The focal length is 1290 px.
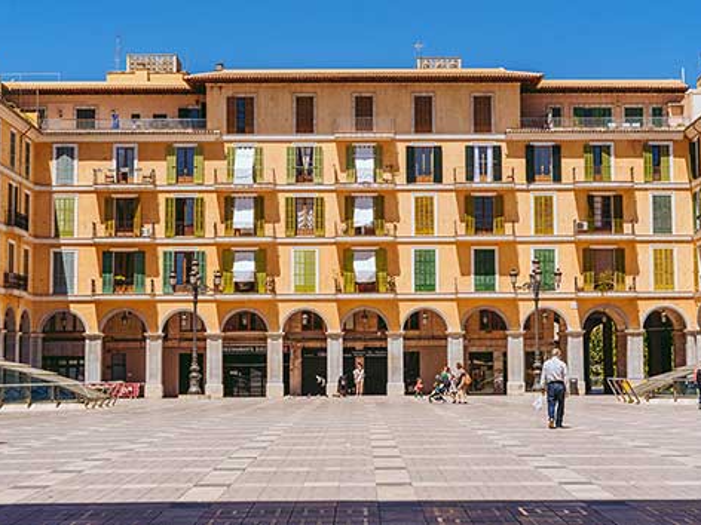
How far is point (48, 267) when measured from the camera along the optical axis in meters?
64.0

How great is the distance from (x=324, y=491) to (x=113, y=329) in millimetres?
55562

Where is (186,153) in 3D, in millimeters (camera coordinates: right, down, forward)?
(-8222, -5472, 64685)

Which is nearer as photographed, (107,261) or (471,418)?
(471,418)

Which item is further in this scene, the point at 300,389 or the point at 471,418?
the point at 300,389

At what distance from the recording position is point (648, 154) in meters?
64.2

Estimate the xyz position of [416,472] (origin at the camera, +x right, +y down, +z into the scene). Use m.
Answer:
(0.82, 2.60, 15.90)

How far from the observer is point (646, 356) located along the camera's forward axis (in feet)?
230

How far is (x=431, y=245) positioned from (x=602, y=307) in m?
9.12

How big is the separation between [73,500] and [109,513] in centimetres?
128

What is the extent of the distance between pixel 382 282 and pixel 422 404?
15049 millimetres

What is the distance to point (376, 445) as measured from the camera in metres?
21.4

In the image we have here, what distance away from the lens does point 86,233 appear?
64317mm

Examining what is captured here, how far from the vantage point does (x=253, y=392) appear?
67.0 m

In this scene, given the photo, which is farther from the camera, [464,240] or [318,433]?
[464,240]

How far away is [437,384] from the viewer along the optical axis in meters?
53.2

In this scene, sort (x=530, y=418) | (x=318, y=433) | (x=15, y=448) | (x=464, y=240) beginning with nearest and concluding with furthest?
1. (x=15, y=448)
2. (x=318, y=433)
3. (x=530, y=418)
4. (x=464, y=240)

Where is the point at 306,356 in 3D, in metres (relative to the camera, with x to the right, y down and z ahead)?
(-2.30, 4.97, 67.78)

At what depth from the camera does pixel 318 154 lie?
64254 millimetres

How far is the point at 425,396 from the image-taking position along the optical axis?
62923mm

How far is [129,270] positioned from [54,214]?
4709mm

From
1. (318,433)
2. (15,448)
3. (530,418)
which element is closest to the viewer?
(15,448)

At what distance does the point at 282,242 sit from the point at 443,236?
314 inches
